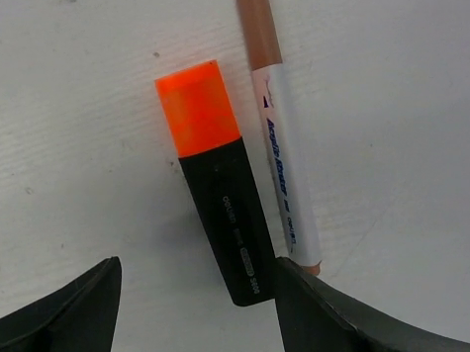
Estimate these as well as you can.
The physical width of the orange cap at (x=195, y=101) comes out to 2.5 centimeters.
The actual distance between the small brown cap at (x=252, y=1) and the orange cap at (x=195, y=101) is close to 4.5 centimeters.
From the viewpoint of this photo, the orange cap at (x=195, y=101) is 15.0 centimeters away.
